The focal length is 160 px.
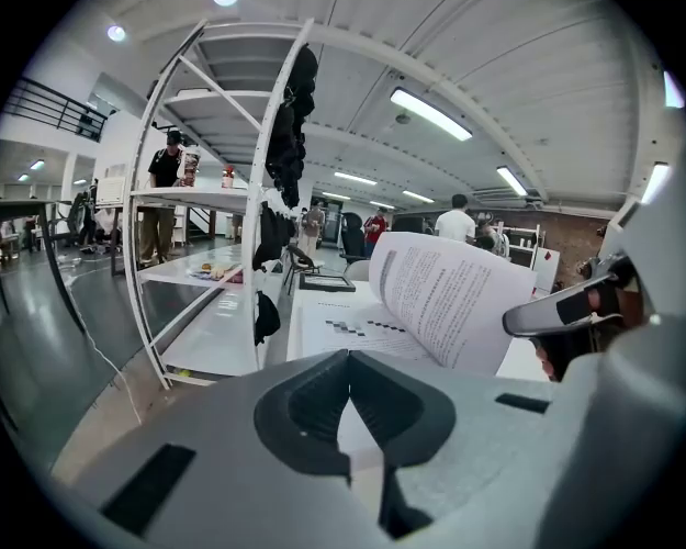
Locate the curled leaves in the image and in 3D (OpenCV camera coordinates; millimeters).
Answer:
[451, 295], at (125, 25, 169)

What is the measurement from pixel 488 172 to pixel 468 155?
836 mm

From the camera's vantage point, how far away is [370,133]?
8.144 feet

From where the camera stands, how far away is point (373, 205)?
15.451 ft

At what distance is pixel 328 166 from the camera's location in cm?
421.7

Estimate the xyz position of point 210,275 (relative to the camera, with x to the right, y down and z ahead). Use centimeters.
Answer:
(-52.8, 0.5, 55.9)

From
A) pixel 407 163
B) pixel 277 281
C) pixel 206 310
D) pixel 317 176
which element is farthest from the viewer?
pixel 317 176

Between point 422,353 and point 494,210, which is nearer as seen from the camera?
point 422,353

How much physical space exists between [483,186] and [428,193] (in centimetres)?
160.1

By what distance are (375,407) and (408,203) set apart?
5.452m

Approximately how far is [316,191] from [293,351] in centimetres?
510.7

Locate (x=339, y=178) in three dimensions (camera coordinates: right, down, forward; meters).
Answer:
(-0.102, -2.773, 4.360)

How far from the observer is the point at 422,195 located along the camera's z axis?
14.387ft

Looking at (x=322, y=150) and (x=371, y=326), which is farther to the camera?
(x=322, y=150)

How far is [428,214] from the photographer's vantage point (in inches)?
181.61

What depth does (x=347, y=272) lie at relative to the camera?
834mm

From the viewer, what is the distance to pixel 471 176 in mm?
2957

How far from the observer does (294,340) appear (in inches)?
8.36
